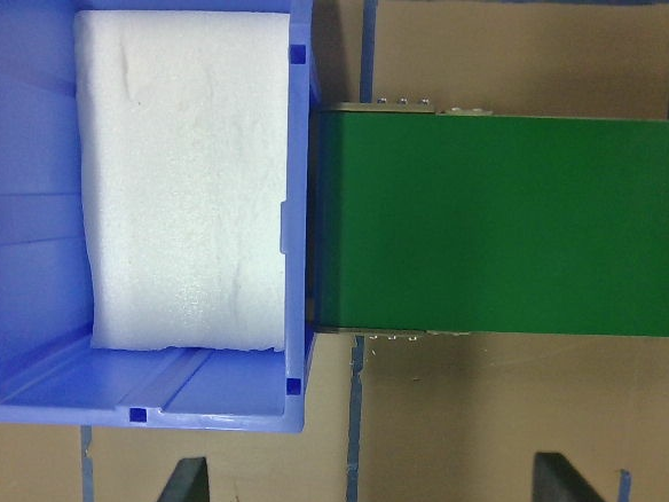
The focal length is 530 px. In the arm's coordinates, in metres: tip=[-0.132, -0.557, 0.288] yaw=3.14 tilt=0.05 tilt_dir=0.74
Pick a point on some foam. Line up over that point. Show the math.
Foam: pixel (182, 91)
Spot straight below the gripper: (354, 316)
Gap right in the image ≈ -0.127 m
Gap up in the image ≈ 0.162 m
Image right, in the arm's axes = (cos(yaw), sin(yaw)) = (cos(3.14), sin(3.14)) = (-1.000, 0.002)
Image up, in the arm's axes = (-sin(yaw), cos(yaw)) = (-0.002, -1.000)
Move = gap right · image right + gap up · image up = -0.127 · (-1.000, 0.002) + 0.162 · (-0.002, -1.000) = (0.127, -0.162) m
Target = tip + move = (-0.132, -0.557) + (0.127, -0.162) = (-0.005, -0.719) m
Length of the move = √(0.127² + (-0.162)²) = 0.206 m
Lined up before the move (within 0.02 m)? 0.206 ≥ 0.02, so no
